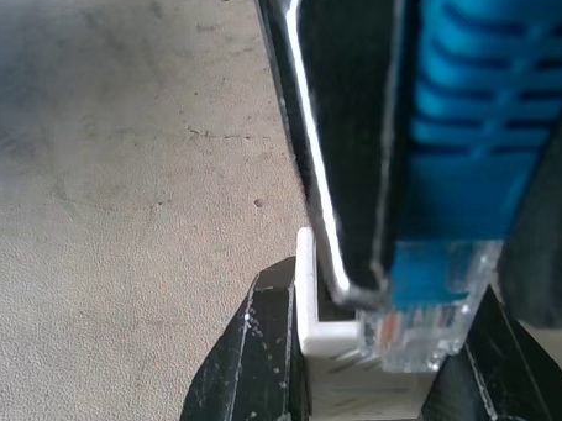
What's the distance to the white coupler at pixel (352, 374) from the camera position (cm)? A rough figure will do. 7 cm
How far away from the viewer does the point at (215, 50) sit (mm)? 142 mm
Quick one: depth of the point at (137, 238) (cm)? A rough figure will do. 11 cm
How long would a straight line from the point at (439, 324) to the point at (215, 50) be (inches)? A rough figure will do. 4 in
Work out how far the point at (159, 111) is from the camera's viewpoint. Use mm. 130 mm
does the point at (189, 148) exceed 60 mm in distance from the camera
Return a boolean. true
